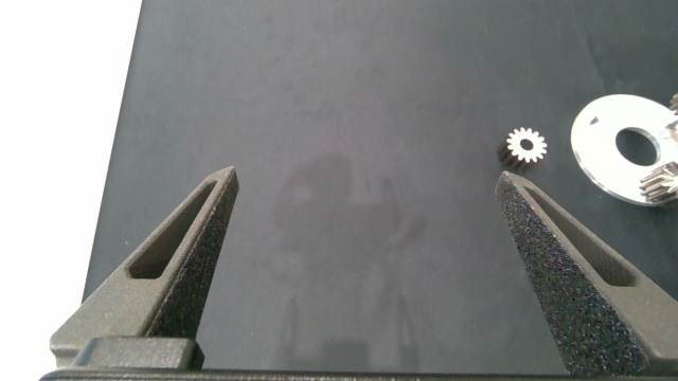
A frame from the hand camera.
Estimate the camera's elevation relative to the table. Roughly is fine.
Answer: 36 cm.
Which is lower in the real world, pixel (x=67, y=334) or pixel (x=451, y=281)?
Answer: Pixel (x=451, y=281).
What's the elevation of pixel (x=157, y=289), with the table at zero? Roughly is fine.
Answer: 28 cm.
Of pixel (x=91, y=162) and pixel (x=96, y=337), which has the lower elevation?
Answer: Pixel (x=91, y=162).
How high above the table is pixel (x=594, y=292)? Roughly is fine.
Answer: 28 cm.
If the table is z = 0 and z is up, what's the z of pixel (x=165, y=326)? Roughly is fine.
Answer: 28 cm.
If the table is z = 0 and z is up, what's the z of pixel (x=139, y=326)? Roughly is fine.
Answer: 29 cm.
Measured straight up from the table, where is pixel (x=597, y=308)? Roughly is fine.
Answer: 28 cm.
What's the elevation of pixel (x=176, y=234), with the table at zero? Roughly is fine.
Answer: 27 cm.
